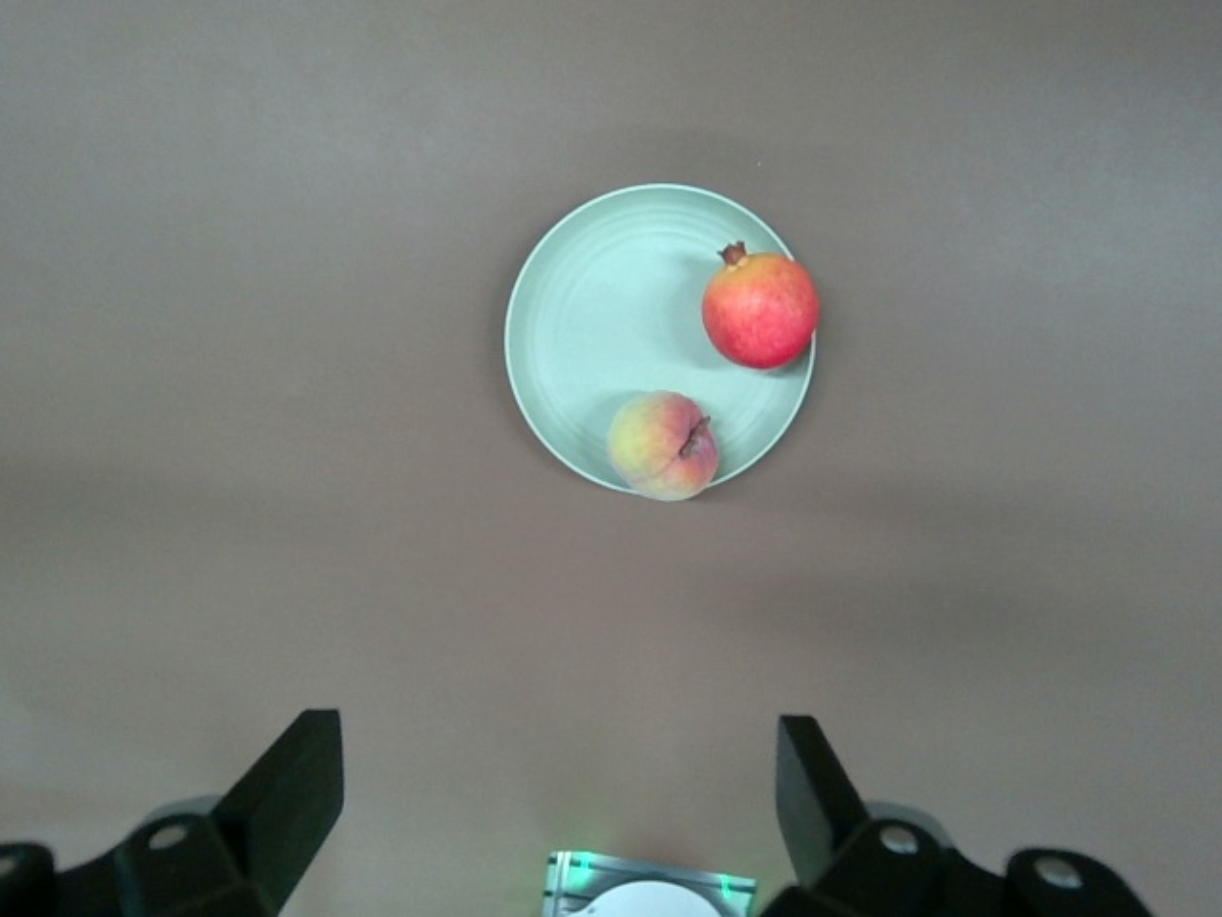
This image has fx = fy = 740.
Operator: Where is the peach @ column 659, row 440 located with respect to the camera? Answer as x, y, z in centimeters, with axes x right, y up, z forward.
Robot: (3.0, 1.4, 50.4)
